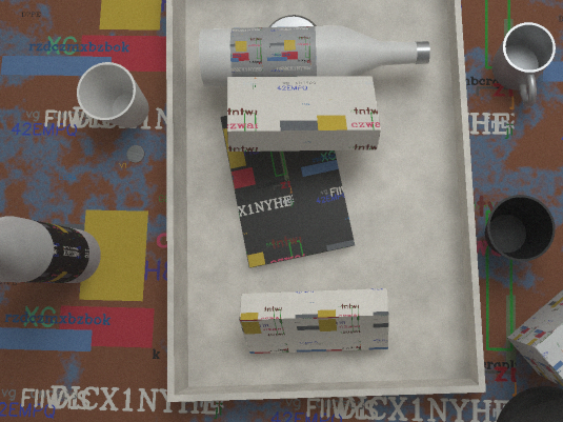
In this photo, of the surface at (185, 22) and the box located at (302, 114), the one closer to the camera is the box located at (302, 114).
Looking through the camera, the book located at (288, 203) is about 96 cm away.
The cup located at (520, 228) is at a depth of 93 cm.
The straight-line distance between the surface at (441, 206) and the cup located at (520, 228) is 11 cm.
